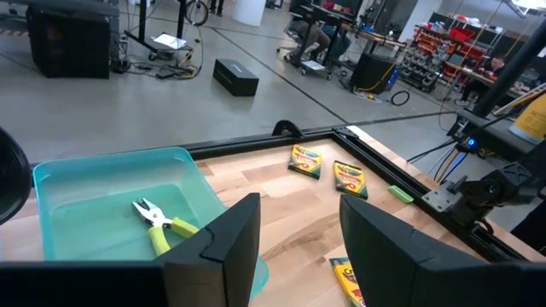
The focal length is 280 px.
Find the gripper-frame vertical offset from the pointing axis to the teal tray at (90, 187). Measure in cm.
down by 11.7 centimetres

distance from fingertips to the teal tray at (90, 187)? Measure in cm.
about 38.7 centimetres

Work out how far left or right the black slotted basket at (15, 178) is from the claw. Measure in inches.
left by 8.6 inches

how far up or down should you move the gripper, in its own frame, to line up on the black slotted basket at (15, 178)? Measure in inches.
down by 1.4 inches

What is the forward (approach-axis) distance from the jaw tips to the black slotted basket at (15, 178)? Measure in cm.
about 10.3 centimetres

